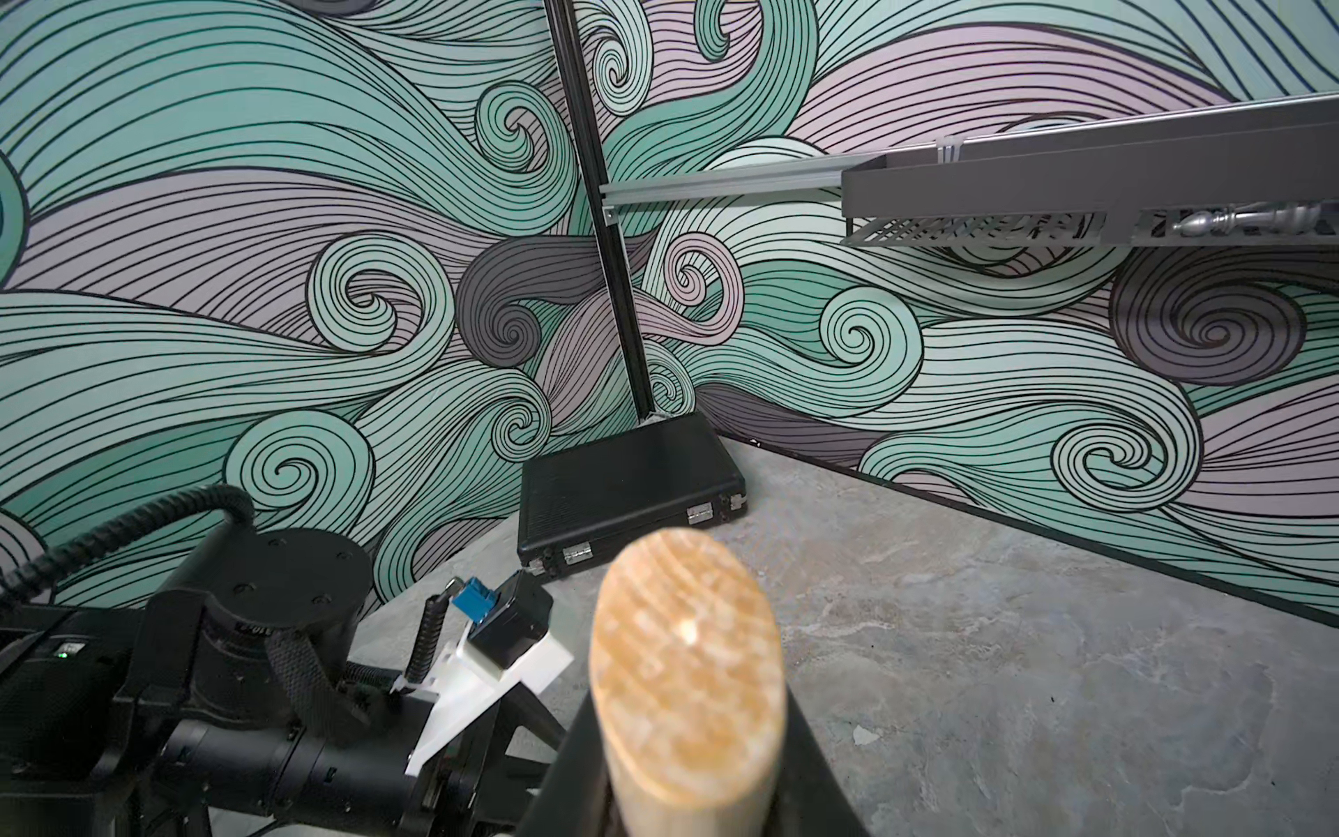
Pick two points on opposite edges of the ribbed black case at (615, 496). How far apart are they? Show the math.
Real span ≈ 29.9 cm
Opposite edges: (519, 526), (732, 460)
Span in pixels = √((732 - 519)² + (526 - 460)²) = 223 px
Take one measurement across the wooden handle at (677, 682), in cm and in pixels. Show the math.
Real span ≈ 2.8 cm
Opposite edges: (591, 682), (784, 682)
Span in pixels = 784 - 591 = 193 px
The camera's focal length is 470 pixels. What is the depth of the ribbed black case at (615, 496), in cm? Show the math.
Distance from the camera = focal length × real span / span in pixels = 470 × 29.9 / 223 = 63.0 cm
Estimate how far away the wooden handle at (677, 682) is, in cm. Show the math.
Distance from the camera = focal length × real span / span in pixels = 470 × 2.8 / 193 = 6.8 cm
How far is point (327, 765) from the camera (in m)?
0.222
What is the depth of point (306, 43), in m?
0.509
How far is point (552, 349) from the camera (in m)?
0.812
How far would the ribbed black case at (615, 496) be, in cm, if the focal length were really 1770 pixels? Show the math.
Distance from the camera = focal length × real span / span in pixels = 1770 × 29.9 / 223 = 237.3 cm
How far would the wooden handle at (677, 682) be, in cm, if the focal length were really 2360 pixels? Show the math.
Distance from the camera = focal length × real span / span in pixels = 2360 × 2.8 / 193 = 34.2 cm
